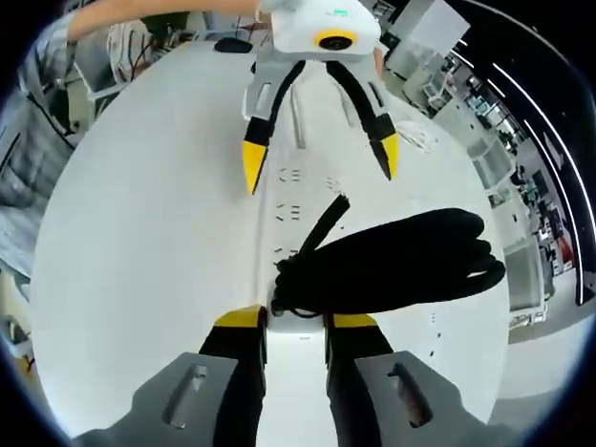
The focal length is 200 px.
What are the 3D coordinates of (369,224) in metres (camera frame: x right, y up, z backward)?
(0.096, -0.002, -0.262)

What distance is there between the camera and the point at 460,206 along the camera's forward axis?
0.386 meters

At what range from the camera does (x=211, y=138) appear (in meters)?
0.238

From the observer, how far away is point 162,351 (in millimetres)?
133

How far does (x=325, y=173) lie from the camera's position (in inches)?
9.29

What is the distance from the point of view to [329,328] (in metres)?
0.086

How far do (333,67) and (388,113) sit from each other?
0.067 metres

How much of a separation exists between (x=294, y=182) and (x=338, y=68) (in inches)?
5.08

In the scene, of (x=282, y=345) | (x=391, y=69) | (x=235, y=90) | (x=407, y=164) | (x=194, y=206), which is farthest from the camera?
(x=391, y=69)

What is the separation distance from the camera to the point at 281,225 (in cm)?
19.6

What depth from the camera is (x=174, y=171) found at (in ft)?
0.673

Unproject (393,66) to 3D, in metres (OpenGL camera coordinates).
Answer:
(1.836, 3.008, -2.678)

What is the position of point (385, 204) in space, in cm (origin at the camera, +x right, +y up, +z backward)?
(13.3, 2.8, -28.6)

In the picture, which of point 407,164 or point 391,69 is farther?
point 391,69

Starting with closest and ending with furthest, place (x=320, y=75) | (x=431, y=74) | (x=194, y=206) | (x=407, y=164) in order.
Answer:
(x=194, y=206), (x=407, y=164), (x=320, y=75), (x=431, y=74)

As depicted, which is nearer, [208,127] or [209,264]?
[209,264]

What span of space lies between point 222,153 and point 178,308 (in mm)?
188

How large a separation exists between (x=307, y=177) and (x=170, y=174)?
16.4cm

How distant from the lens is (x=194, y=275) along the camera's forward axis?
174 mm

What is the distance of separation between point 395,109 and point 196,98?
20.09 inches

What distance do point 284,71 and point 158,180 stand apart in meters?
0.183

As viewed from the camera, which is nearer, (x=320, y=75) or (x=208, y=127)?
(x=208, y=127)

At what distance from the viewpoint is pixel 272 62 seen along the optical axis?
0.420 feet
